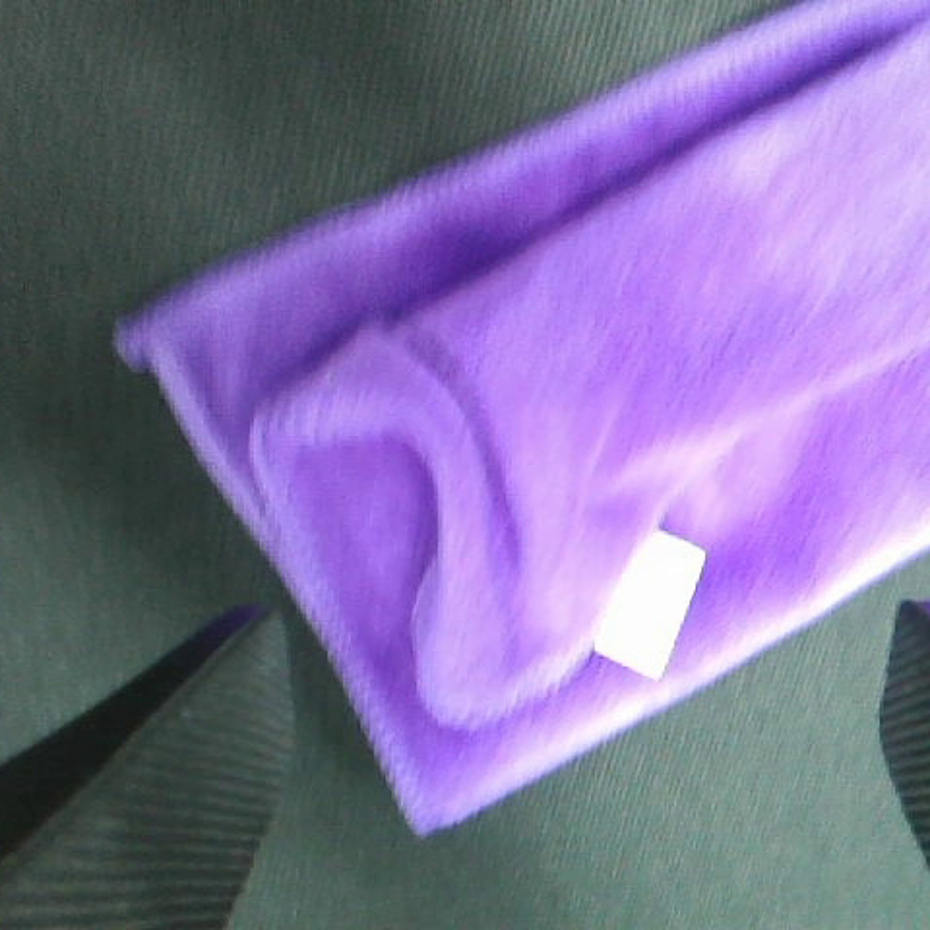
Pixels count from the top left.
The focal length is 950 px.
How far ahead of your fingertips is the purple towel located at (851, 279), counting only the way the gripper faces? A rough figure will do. about 12cm
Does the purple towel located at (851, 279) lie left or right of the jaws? right
